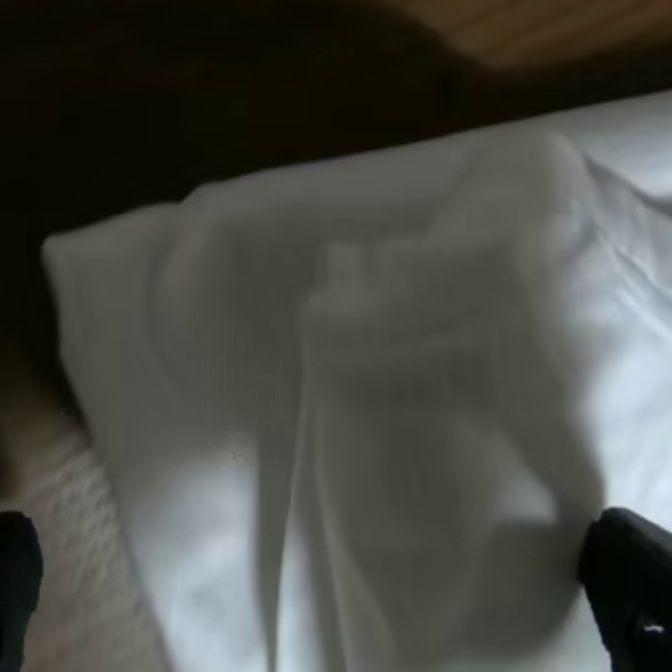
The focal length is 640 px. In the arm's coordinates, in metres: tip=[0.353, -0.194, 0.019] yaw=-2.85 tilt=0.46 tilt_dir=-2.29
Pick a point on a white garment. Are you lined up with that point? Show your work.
White garment: pixel (425, 346)
Where the gripper would land: (302, 537)
Error right in the image: about 0.019 m
Error up in the image: about 0.029 m
Image right, in the arm's axes = (cos(yaw), sin(yaw)) = (cos(-2.85), sin(-2.85)) = (-0.958, -0.287)
Image up, in the arm's axes = (-sin(yaw), cos(yaw)) = (0.287, -0.958)
Move = error right * image right + error up * image up = 0.019 * (-0.958, -0.287) + 0.029 * (0.287, -0.958) = (-0.010, -0.033) m
Target = tip + move = (0.353, -0.194) + (-0.010, -0.033) = (0.343, -0.227) m
Distance to move = sqrt((-0.010)^2 + (-0.033)^2) = 0.034 m
Lined up (within 0.02 m)? 0.034 >= 0.02, so no
